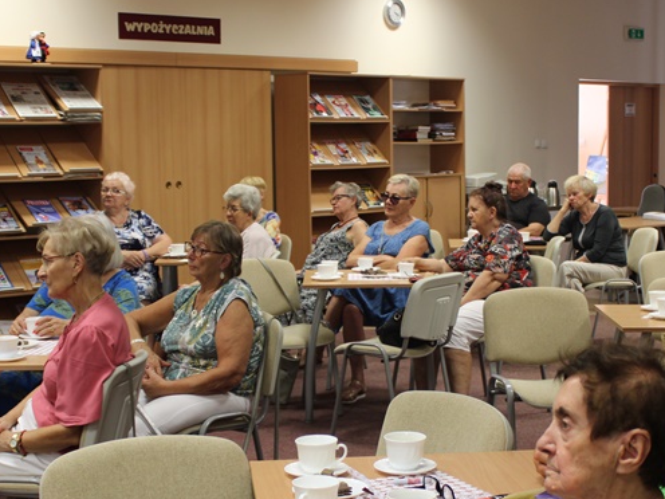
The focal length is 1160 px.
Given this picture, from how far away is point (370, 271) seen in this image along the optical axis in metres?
6.85

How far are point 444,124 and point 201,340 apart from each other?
7950mm

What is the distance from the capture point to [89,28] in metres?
9.37

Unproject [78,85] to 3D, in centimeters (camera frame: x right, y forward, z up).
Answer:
(-199, 909, 128)

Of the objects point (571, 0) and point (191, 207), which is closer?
point (191, 207)

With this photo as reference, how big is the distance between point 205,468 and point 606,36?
13.0 m

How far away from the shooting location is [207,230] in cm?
458

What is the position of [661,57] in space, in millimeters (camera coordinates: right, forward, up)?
(4435, 15862, 2586)

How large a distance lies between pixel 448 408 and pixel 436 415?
4 centimetres

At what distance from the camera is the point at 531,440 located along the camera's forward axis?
242 inches

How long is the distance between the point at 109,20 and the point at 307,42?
2.20 metres

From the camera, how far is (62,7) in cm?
920

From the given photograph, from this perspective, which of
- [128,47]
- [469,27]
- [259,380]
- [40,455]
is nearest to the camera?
[40,455]

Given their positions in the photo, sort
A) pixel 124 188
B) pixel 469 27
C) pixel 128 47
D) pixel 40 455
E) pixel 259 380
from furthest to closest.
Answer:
pixel 469 27 > pixel 128 47 > pixel 124 188 > pixel 259 380 > pixel 40 455

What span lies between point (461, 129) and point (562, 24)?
2.77m

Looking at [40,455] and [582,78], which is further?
[582,78]

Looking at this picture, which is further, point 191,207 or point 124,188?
point 191,207

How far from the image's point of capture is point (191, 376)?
4.54 meters

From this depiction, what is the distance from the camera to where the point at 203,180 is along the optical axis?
9.92 metres

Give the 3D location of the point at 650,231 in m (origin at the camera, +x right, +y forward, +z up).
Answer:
(2.45, 8.99, 0.14)

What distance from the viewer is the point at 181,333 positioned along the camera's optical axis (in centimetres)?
468

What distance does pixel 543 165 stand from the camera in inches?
547

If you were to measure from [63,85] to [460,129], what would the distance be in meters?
4.67
